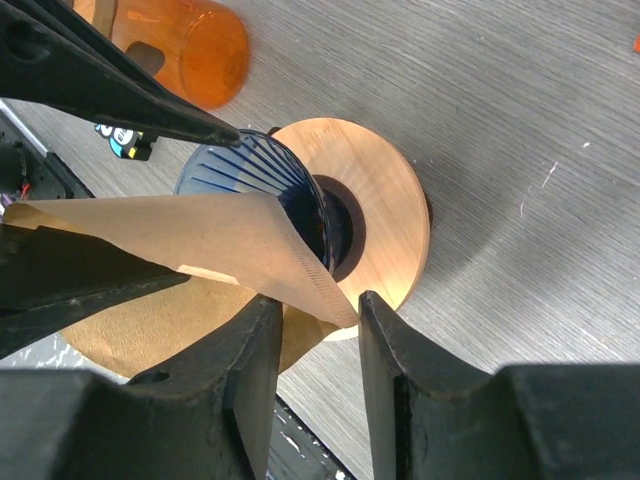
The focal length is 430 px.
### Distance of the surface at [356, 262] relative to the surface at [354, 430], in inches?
7.1 inches

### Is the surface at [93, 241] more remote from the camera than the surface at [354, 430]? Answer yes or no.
no

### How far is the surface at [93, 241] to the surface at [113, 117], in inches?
2.6 inches

